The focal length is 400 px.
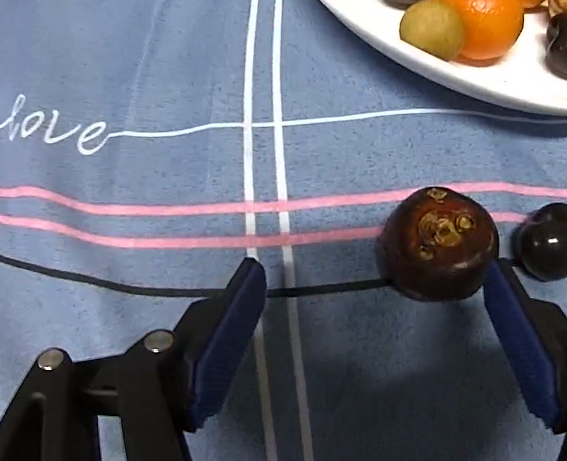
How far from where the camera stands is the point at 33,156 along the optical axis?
0.555 feet

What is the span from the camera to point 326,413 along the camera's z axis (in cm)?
13.4

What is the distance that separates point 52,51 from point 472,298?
0.852 ft

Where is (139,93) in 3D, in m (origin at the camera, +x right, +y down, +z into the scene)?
(-0.074, -0.064, 0.182)

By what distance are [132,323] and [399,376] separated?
0.337 feet

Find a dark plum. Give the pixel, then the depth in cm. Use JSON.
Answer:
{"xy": [549, 241], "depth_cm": 12.2}

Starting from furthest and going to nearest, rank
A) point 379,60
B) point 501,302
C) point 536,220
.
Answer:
point 379,60, point 536,220, point 501,302

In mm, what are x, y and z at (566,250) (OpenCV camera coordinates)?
(102, 12, 120)

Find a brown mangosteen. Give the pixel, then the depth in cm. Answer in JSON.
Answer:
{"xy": [437, 245], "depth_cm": 12.7}

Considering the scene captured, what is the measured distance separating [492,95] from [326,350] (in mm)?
115

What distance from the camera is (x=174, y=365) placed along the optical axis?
0.082 m

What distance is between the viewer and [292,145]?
0.544 feet

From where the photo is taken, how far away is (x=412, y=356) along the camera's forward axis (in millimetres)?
136

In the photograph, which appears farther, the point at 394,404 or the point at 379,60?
the point at 379,60

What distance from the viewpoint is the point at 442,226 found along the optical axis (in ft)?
0.421

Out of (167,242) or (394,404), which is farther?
(167,242)

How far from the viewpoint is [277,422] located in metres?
0.135

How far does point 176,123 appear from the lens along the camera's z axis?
0.575 ft

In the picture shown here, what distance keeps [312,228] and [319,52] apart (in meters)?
0.089
